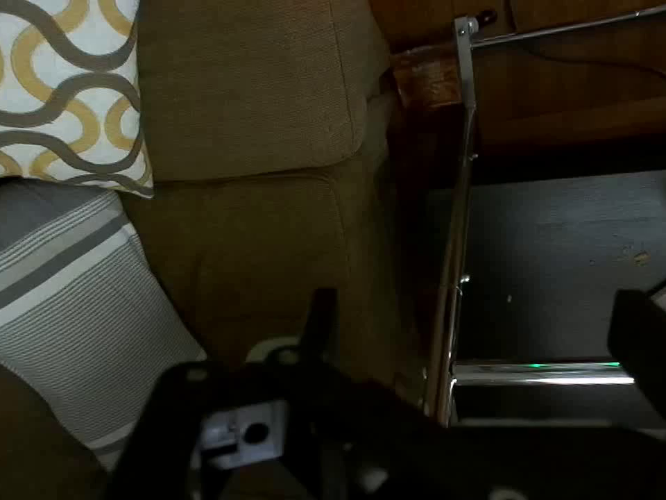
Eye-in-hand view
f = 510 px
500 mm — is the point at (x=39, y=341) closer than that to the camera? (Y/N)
N
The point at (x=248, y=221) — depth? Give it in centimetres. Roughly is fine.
94 cm
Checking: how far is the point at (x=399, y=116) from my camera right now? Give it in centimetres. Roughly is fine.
118 cm
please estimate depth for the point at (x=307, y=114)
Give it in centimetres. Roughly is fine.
80 cm
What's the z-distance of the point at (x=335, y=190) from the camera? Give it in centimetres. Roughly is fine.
86 cm
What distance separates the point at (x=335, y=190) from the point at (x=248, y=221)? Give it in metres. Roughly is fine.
0.18 m
